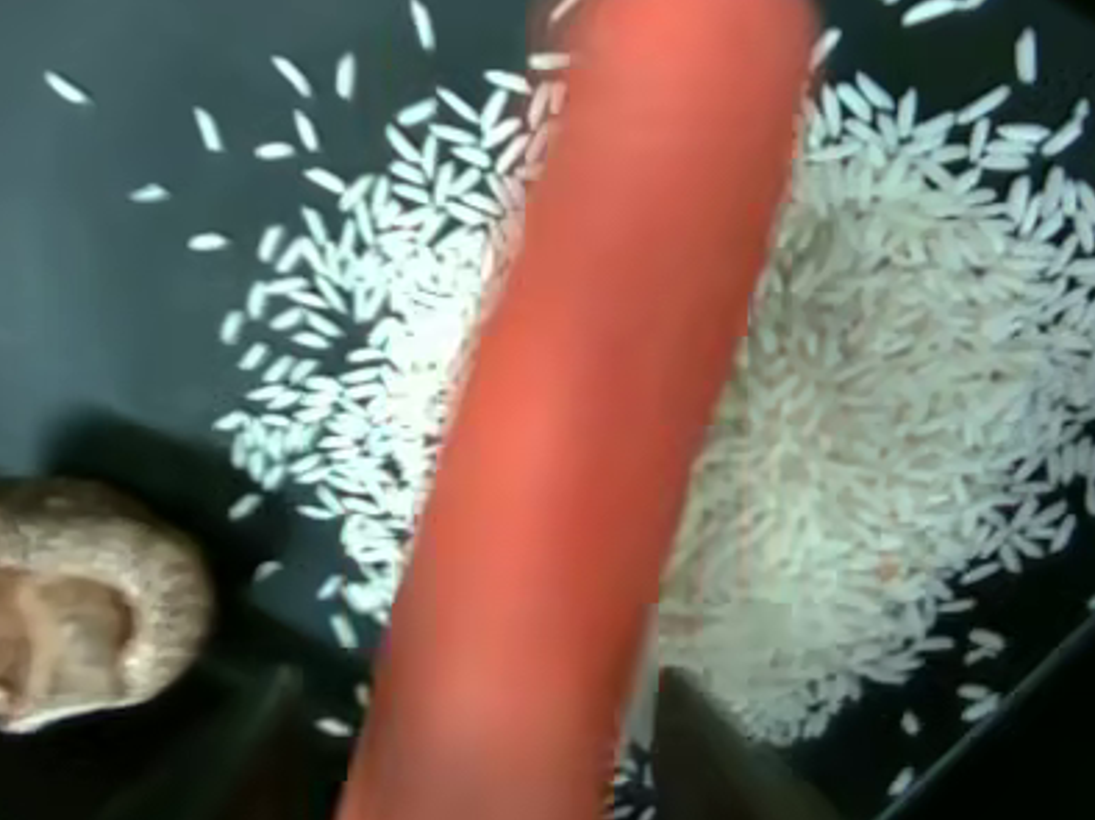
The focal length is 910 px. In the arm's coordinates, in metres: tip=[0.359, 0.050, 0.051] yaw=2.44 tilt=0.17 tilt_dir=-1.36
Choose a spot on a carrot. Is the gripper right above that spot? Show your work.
Carrot: at (562, 393)
Going straight down, the gripper lands at: (493, 616)
Gap right in the picture ≈ 0.006 m
Gap up in the picture ≈ 0.026 m
Picture right, in the arm's axes = (cos(yaw), sin(yaw)) = (cos(2.44), sin(2.44)) = (-0.764, 0.645)
Picture up, in the arm's axes = (-sin(yaw), cos(yaw)) = (-0.645, -0.764)
Move = gap right * picture right + gap up * picture up = 0.006 * (-0.764, 0.645) + 0.026 * (-0.645, -0.764) = (-0.021, -0.016) m
Target = tip + move = (0.359, 0.050) + (-0.021, -0.016) = (0.338, 0.034) m
Length of the move = sqrt((-0.021)^2 + (-0.016)^2) = 0.026 m
Lined up (within 0.02 m)? 0.026 >= 0.02, so no
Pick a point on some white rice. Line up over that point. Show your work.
White rice: at (899, 393)
Going straight down, the gripper lands at: (493, 616)
Gap right in the picture ≈ 0.056 m
Gap up in the picture ≈ 0.019 m
Picture right, in the arm's axes = (cos(yaw), sin(yaw)) = (cos(2.44), sin(2.44)) = (-0.764, 0.645)
Picture up, in the arm's axes = (-sin(yaw), cos(yaw)) = (-0.645, -0.764)
Move = gap right * picture right + gap up * picture up = 0.056 * (-0.764, 0.645) + 0.019 * (-0.645, -0.764) = (-0.055, 0.022) m
Target = tip + move = (0.359, 0.050) + (-0.055, 0.022) = (0.304, 0.072) m
Length of the move = sqrt((-0.055)^2 + 0.022^2) = 0.059 m
Lined up already (within 0.02 m)? 0.059 >= 0.02, so no
